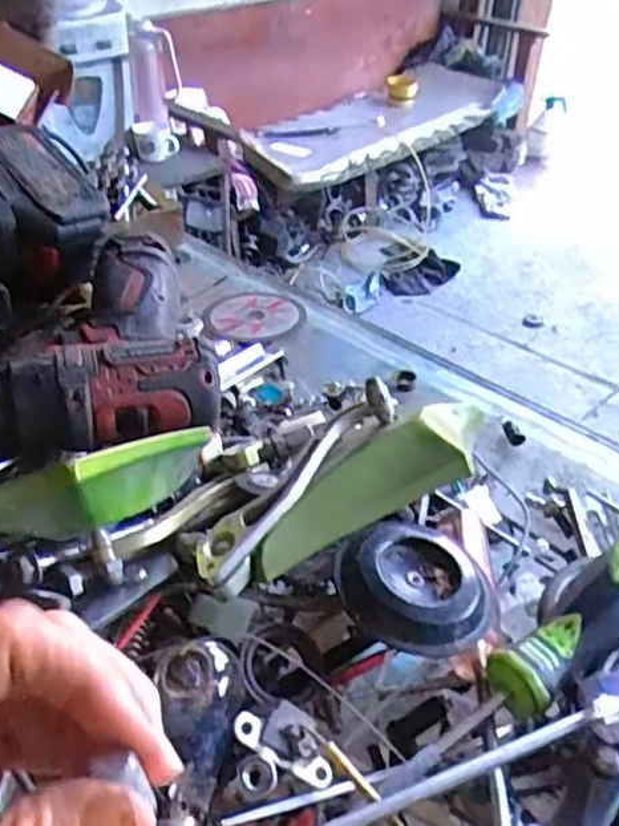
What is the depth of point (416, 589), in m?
0.31
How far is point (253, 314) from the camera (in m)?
0.57
